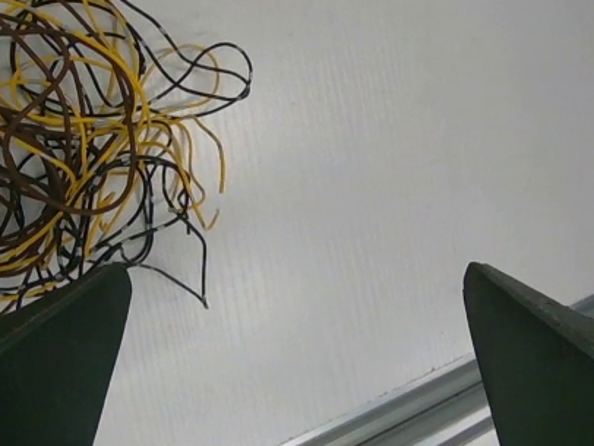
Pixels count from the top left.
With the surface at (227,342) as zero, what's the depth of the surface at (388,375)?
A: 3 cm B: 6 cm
B
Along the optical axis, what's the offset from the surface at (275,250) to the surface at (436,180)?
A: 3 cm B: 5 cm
B
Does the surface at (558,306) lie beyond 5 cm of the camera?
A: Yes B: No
A
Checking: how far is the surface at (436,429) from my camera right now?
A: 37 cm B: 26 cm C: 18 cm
A
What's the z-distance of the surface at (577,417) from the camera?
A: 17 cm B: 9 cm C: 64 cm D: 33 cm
B
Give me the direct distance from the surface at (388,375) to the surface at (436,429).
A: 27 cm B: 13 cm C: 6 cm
C
